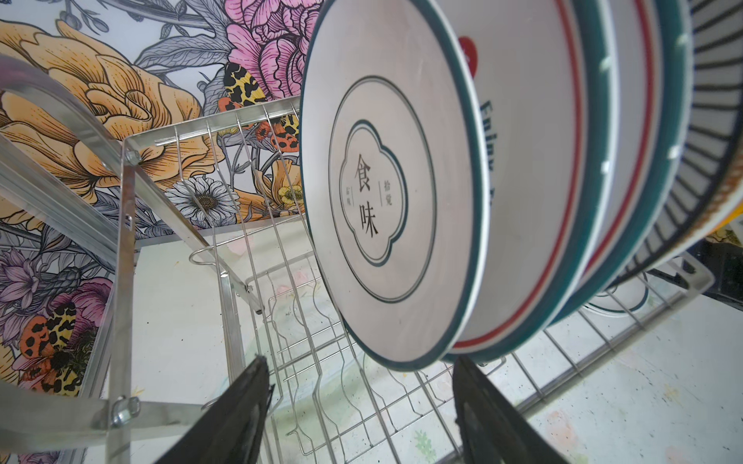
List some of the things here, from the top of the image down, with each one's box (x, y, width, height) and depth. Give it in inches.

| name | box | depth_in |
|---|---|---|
| white plate | [300, 0, 190, 370] | 4.9 |
| white plate | [440, 0, 178, 361] | 2.7 |
| white plate | [553, 0, 140, 323] | 2.6 |

